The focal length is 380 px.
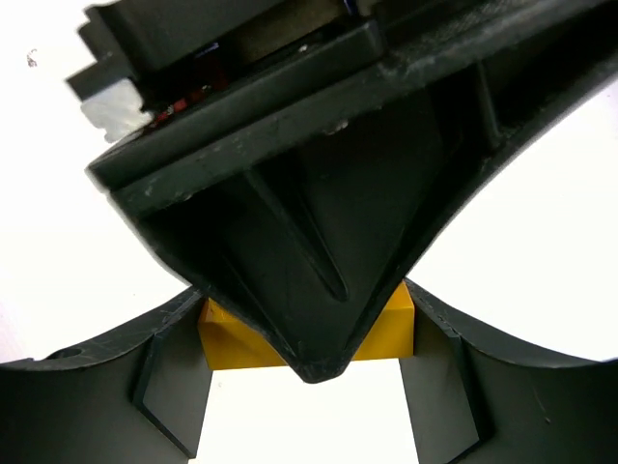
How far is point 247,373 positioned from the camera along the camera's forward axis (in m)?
0.29

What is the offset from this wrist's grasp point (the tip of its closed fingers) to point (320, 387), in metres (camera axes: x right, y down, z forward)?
(0.011, 0.100, 0.145)

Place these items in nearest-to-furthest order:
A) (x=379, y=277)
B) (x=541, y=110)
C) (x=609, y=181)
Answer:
(x=541, y=110) → (x=379, y=277) → (x=609, y=181)

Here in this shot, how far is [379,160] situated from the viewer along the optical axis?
0.08 m

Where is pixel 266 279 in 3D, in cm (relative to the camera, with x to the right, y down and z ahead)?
(-0.9, 1.2, 9.1)

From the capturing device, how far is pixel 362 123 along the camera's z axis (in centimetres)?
7.3

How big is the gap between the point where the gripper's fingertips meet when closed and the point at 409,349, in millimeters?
51

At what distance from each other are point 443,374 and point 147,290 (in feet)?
0.85

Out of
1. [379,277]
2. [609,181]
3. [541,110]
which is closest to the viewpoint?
[541,110]

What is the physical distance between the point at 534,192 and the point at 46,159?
414 millimetres

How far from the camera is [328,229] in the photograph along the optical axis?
3.35 inches

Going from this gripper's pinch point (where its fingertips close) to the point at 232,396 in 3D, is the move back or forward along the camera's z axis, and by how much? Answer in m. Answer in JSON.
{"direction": "forward", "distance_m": 0.138}

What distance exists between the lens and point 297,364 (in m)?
0.10

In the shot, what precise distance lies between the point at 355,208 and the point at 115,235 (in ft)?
0.88

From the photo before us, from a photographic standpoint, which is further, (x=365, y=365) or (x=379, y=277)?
(x=365, y=365)

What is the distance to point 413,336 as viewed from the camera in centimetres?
10.9

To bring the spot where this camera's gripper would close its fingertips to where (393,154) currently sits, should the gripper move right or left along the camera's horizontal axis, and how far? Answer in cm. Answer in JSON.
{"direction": "right", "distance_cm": 1.8}

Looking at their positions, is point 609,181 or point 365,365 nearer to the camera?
point 365,365

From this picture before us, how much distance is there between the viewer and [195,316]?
0.363 feet

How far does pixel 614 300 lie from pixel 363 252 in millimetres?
354

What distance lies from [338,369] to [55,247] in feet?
0.91

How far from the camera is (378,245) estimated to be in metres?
0.09

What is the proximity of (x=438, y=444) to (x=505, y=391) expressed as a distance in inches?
1.61

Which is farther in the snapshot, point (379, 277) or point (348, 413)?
point (348, 413)

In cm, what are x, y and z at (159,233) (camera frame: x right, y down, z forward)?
(-2.6, 0.1, 6.8)

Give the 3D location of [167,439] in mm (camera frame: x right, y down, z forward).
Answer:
(-33, 50, 90)

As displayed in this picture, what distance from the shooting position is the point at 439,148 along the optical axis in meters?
0.08
